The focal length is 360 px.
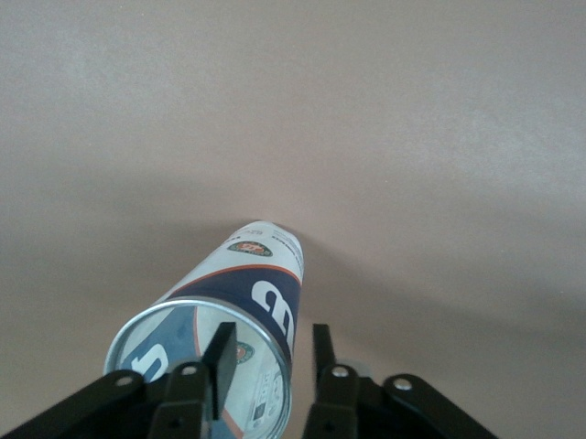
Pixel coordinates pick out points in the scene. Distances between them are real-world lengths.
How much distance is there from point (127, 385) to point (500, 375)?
0.363 m

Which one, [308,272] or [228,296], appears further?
[308,272]

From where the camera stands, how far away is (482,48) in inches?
11.84

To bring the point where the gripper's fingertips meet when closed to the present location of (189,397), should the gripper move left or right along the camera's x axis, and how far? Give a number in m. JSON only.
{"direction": "left", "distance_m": 0.021}

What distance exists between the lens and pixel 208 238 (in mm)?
341

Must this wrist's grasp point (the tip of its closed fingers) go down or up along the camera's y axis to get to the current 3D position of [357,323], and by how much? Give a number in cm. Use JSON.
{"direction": "down", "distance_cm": 3.6}

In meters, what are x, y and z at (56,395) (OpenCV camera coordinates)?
(-0.258, 0.186, 0.379)

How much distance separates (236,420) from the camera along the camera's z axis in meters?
0.164

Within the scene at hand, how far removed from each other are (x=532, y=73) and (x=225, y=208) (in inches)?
11.59

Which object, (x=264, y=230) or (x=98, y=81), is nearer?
(x=264, y=230)

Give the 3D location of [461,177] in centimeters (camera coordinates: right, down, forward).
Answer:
(14.9, -4.1, 31.9)

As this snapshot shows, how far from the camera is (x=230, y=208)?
1.100ft

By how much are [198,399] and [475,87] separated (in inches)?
12.70

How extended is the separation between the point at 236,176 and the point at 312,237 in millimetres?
91

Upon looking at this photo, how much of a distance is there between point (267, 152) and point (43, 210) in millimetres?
230

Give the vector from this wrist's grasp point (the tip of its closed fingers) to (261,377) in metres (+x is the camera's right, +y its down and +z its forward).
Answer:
(-0.008, 0.019, 0.021)

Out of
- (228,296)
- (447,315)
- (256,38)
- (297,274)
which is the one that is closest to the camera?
(228,296)

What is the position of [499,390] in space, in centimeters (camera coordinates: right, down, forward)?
(20.3, 16.6, 35.1)

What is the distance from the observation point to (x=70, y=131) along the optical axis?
1.087 feet

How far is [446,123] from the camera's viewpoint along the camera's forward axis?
0.312 metres

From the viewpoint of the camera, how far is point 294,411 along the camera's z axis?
367 mm

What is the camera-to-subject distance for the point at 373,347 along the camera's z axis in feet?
1.151

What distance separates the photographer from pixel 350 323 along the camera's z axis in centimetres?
34.8

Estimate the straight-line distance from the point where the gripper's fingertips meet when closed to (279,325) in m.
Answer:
0.020

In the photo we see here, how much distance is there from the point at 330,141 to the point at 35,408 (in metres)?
0.422

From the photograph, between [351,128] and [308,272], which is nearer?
[351,128]

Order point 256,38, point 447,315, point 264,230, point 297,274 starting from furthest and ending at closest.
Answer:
1. point 447,315
2. point 256,38
3. point 264,230
4. point 297,274
